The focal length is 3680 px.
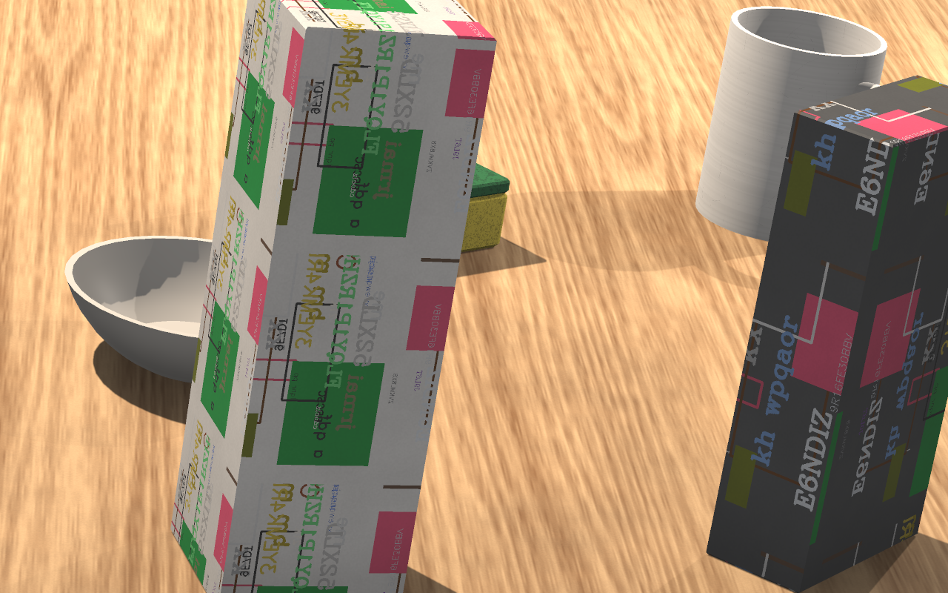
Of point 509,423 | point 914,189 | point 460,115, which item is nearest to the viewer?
point 460,115

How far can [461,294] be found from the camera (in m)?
1.597

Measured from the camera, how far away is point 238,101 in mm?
1258

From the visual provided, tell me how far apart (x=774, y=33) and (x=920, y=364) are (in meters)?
0.421

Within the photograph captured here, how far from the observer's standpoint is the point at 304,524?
126.0 centimetres

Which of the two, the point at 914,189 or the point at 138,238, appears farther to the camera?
the point at 138,238

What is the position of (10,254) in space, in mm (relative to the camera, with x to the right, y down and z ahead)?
(-196, -18, 1554)

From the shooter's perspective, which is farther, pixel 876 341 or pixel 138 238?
pixel 138 238

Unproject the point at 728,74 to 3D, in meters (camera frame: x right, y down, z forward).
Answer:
(0.120, -0.104, 1.729)

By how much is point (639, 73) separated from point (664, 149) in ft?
0.419

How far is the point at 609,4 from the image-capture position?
2.079m

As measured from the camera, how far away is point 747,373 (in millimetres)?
1351

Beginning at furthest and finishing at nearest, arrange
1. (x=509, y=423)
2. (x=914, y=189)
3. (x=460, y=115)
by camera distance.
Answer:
(x=509, y=423) → (x=914, y=189) → (x=460, y=115)

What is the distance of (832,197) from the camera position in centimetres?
131.5

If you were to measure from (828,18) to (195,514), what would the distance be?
23.01 inches

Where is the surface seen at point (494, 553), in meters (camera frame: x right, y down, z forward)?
(0.007, 0.094, 1.347)

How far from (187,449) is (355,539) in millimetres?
75

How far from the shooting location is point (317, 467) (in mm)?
1253

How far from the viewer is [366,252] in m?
1.228

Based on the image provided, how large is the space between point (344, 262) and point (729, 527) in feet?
0.725

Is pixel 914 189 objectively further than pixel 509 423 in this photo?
No

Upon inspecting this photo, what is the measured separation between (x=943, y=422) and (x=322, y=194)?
0.424 m

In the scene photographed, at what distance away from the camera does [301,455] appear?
4.098ft
